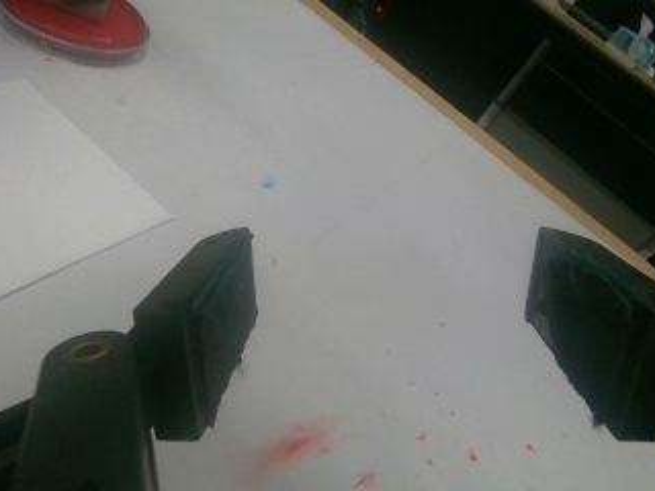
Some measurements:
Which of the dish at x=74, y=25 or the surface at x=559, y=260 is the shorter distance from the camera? the surface at x=559, y=260
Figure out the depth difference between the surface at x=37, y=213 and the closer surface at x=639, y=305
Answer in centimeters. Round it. 13 cm
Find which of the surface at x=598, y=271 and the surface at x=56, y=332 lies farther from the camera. the surface at x=56, y=332
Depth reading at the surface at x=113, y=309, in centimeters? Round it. 18 cm
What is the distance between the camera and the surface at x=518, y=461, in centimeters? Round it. 21 cm
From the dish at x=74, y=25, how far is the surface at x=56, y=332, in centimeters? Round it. 19 cm
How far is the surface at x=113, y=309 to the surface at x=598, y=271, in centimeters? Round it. 17 cm
